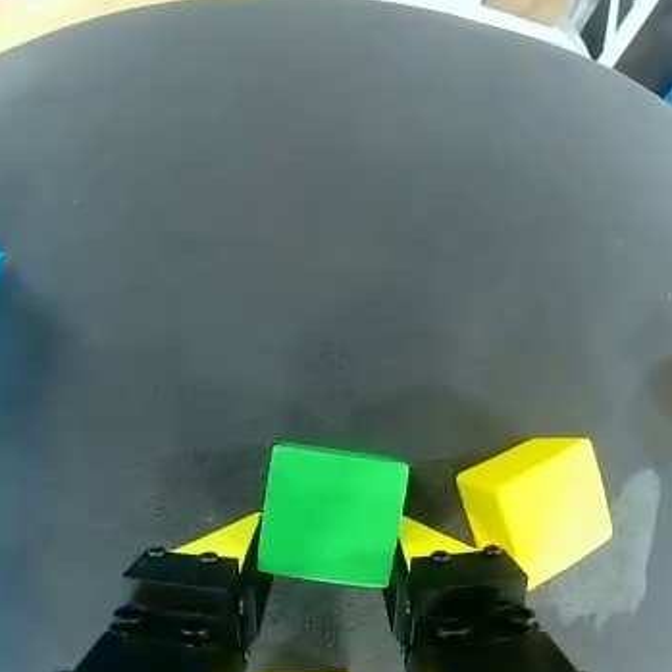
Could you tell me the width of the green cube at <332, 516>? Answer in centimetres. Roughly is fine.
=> approx. 3 cm
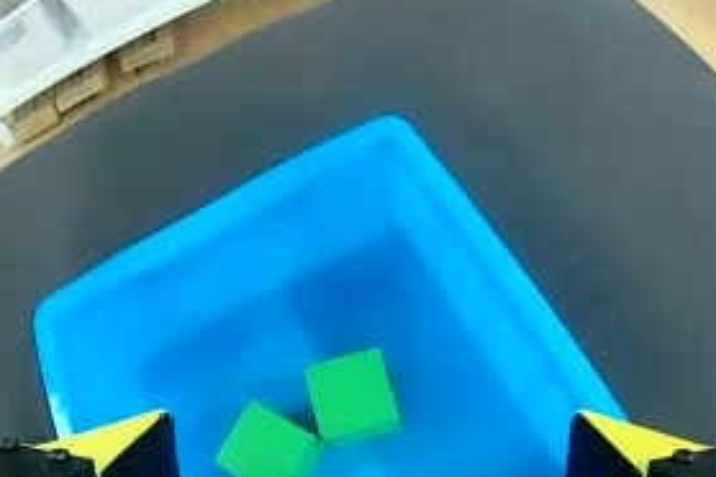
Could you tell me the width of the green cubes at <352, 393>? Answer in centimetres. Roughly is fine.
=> approx. 3 cm
